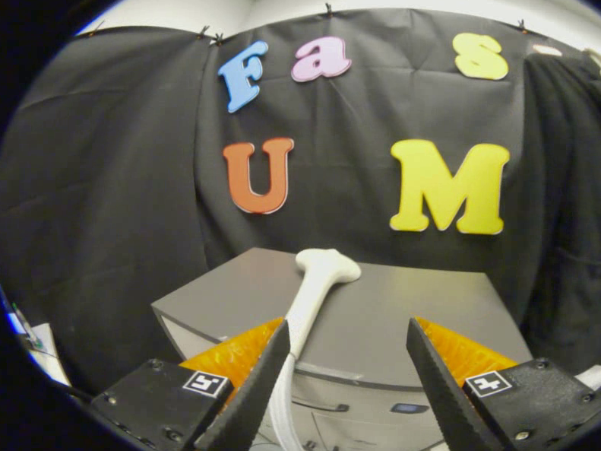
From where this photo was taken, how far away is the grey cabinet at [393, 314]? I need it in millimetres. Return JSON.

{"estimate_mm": 288}

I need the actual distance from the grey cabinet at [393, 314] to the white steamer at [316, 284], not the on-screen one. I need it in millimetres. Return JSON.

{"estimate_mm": 114}

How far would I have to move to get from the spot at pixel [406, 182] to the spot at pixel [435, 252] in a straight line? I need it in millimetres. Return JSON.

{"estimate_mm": 264}

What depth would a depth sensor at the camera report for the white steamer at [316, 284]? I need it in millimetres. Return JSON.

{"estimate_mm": 319}

